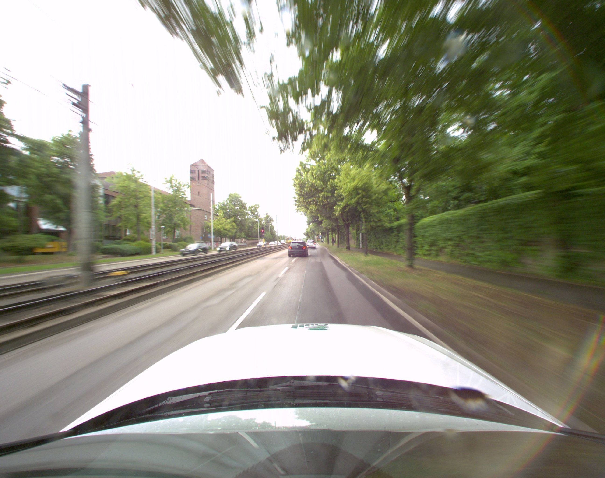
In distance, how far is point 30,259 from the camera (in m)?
19.6

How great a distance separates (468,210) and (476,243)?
160 cm

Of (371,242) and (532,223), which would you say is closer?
(532,223)

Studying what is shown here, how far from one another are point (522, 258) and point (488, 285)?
3.20m

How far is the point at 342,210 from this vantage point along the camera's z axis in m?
18.8

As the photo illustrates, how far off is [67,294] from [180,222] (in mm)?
37423

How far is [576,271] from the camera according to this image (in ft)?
20.9

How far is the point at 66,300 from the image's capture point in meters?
6.25

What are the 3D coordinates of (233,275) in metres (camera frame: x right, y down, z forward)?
(-3.20, 1.62, 9.94)

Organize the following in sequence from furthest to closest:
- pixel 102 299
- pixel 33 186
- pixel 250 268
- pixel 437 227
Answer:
pixel 33 186 > pixel 437 227 > pixel 250 268 > pixel 102 299

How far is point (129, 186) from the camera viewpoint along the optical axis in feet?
108

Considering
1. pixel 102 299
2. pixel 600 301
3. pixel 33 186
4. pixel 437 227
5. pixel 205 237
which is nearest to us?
pixel 600 301

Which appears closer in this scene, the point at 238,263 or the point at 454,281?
the point at 454,281

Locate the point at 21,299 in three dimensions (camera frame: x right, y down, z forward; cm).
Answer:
(-780, 166, 618)

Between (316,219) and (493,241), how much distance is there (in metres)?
36.6

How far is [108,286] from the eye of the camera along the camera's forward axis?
7.69 metres

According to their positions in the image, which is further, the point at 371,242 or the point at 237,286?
the point at 371,242

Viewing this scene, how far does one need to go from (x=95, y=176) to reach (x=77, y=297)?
452cm

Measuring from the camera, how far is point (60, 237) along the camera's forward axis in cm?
2842

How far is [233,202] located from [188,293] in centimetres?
6305

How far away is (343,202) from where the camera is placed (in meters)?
18.6

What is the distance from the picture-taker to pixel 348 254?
17.6 metres

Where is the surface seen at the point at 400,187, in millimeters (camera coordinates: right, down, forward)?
(4045, -2163, 9813)
